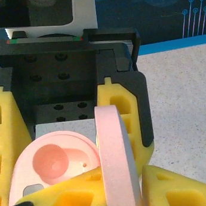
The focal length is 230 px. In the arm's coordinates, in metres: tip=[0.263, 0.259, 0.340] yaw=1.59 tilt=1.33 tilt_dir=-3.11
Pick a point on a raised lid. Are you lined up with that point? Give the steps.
Raised lid: pixel (119, 165)
Spot straight below the gripper: (128, 177)
Error right in the image: about -0.001 m
Error up in the image: about -0.011 m (measured in the arm's xy plane; from this camera angle, the point appears above the landing spot)
Image right, in the arm's axes = (cos(yaw), sin(yaw)) = (cos(1.59), sin(1.59)) = (-0.019, 1.000)
Image up, in the arm's axes = (-sin(yaw), cos(yaw)) = (-1.000, -0.019)
Move = error right * image right + error up * image up = -0.001 * (-0.019, 1.000) + (-0.011) * (-1.000, -0.019) = (0.011, -0.001) m
Goal = tip + move = (0.263, 0.259) + (0.011, -0.001) = (0.274, 0.258) m
Distance to move = sqrt(0.011^2 + (-0.001)^2) = 0.011 m
Lined up (within 0.02 m)? 0.011 < 0.02, so yes
